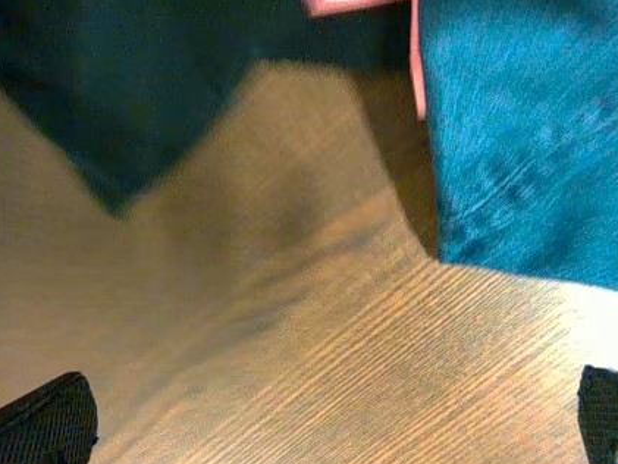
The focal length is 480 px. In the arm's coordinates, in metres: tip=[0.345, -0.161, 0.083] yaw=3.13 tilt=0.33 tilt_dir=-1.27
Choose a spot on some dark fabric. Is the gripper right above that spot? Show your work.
Dark fabric: at (116, 46)
Spot straight below the gripper: (345, 289)
Offset right in the image ≈ -0.086 m
Offset up in the image ≈ 0.091 m
Image right, in the arm's axes = (cos(yaw), sin(yaw)) = (cos(3.13), sin(3.13)) = (-1.000, 0.012)
Image up, in the arm's axes = (-sin(yaw), cos(yaw)) = (-0.012, -1.000)
Move = offset right × image right + offset up × image up = -0.086 × (-1.000, 0.012) + 0.091 × (-0.012, -1.000) = (0.085, -0.092) m
Target = tip + move = (0.345, -0.161) + (0.085, -0.092) = (0.430, -0.253) m
Distance to move = √(0.085² + (-0.092)²) = 0.125 m
Lined up (within 0.02 m)? 0.125 ≥ 0.02, so no
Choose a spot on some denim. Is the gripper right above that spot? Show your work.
Denim: at (609, 68)
Spot straight below the gripper: (345, 289)
Offset right in the image ≈ 0.084 m
Offset up in the image ≈ 0.079 m
Image right, in the arm's axes = (cos(yaw), sin(yaw)) = (cos(3.13), sin(3.13)) = (-1.000, 0.012)
Image up, in the arm's axes = (-sin(yaw), cos(yaw)) = (-0.012, -1.000)
Move = offset right × image right + offset up × image up = 0.084 × (-1.000, 0.012) + 0.079 × (-0.012, -1.000) = (-0.085, -0.078) m
Target = tip + move = (0.345, -0.161) + (-0.085, -0.078) = (0.260, -0.239) m
Distance to move = √((-0.085)² + (-0.078)²) = 0.115 m
Lined up (within 0.02 m)? 0.115 ≥ 0.02, so no
